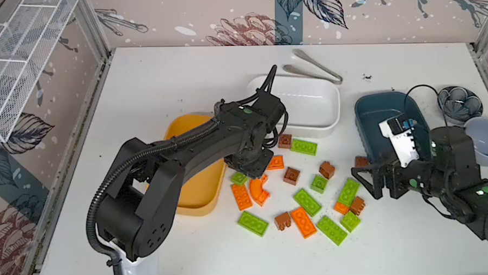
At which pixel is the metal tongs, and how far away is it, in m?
(309, 66), 1.214 m
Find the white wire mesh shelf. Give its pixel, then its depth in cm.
(12, 53), 80.6 cm
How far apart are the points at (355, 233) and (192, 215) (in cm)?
36.6
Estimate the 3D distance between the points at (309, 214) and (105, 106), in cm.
63.6
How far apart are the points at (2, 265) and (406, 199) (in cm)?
82.8
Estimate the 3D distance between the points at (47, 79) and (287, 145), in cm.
63.7
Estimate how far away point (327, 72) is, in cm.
119.5
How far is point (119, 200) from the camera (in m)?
0.509
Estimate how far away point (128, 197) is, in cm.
51.3
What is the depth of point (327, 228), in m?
0.875
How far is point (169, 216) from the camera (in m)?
0.523
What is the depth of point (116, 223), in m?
0.495
